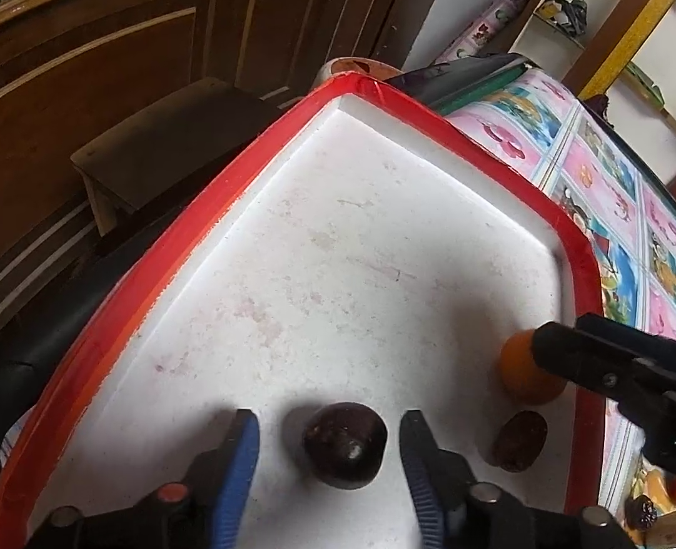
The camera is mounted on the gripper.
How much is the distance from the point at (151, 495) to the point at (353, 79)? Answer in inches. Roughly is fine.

about 9 inches

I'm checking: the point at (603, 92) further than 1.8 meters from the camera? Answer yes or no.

no

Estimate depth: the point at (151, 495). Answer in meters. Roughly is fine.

about 0.07 meters

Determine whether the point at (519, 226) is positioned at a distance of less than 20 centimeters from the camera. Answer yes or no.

no

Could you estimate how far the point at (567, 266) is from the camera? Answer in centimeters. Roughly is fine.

about 24 centimeters

